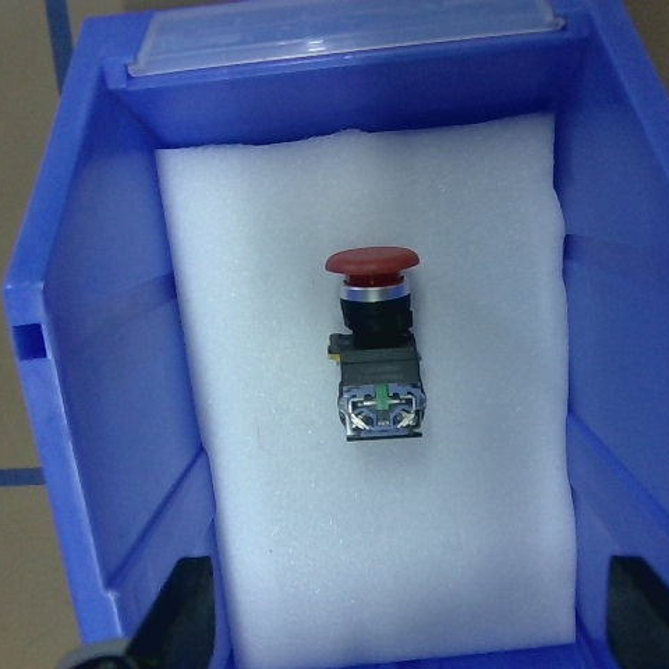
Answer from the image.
In the photo, the red button is found to the left of the gripper.
The estimated depth of the red button from the camera is 9.9 in.
In this camera frame, the fingers aim at the red button once they move up.
